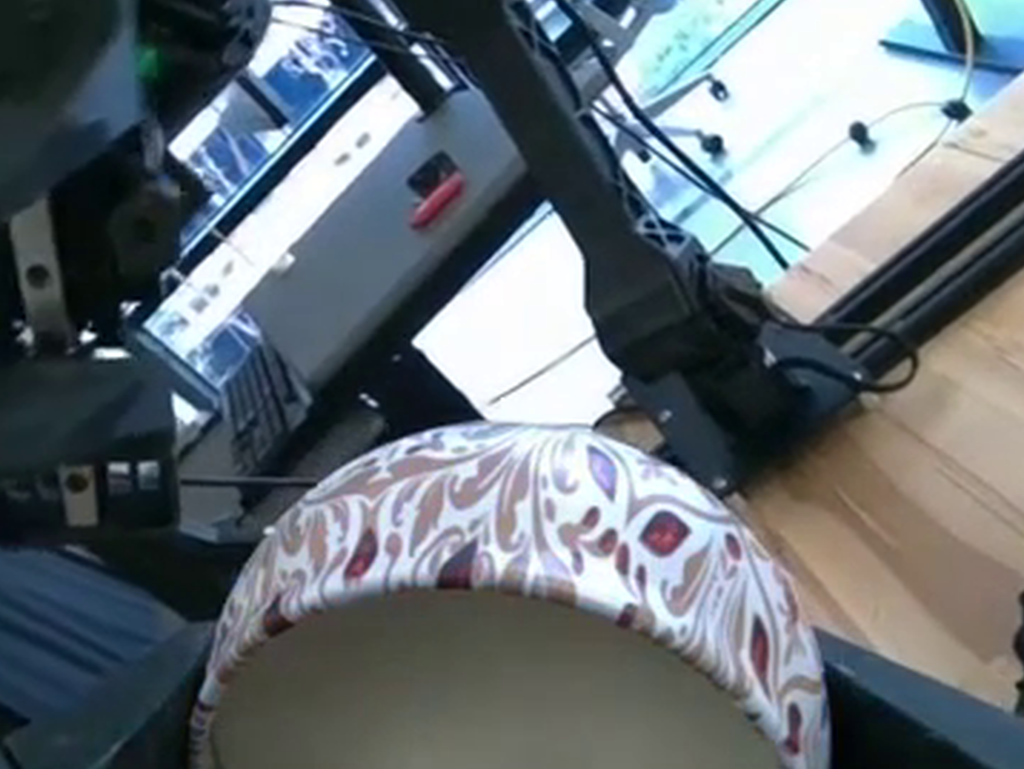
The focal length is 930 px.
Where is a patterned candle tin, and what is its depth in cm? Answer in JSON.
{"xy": [510, 704], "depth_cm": 9.7}
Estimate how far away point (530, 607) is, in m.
0.09
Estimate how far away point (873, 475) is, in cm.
56.6
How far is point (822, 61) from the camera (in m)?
3.00
